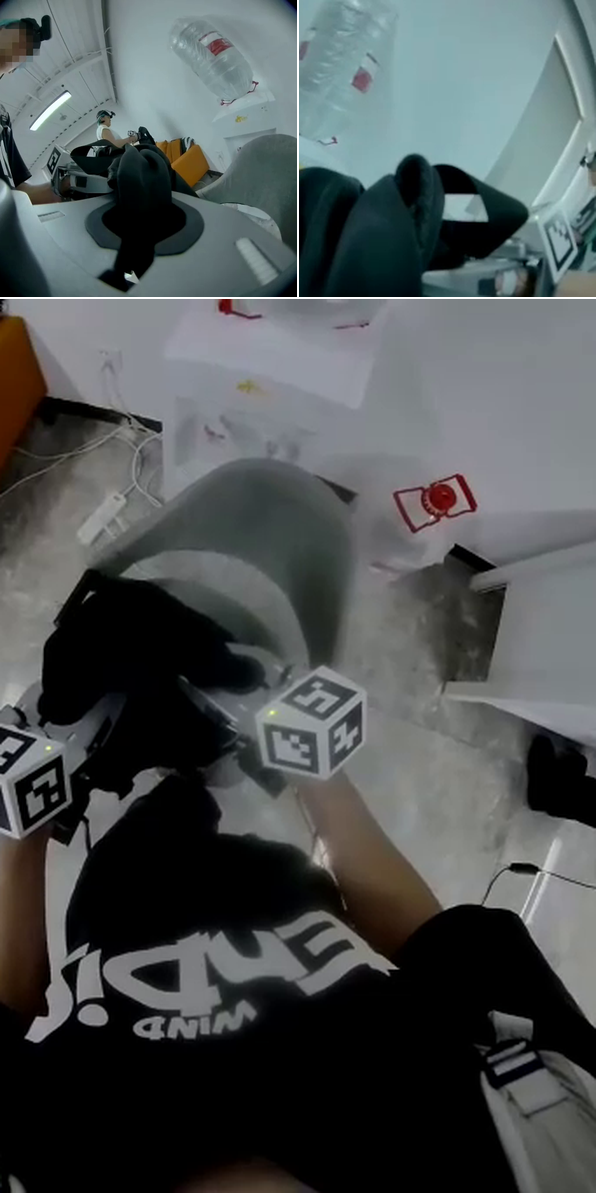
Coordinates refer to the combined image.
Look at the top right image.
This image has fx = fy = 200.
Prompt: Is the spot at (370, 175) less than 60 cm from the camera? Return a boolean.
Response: false

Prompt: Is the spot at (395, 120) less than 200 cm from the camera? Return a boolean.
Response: true

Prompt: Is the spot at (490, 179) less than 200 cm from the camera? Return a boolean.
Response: true

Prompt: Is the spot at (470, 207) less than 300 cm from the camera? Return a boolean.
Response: true

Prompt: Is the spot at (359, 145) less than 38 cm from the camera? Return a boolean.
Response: false

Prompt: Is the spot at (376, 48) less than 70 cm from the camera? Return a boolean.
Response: true

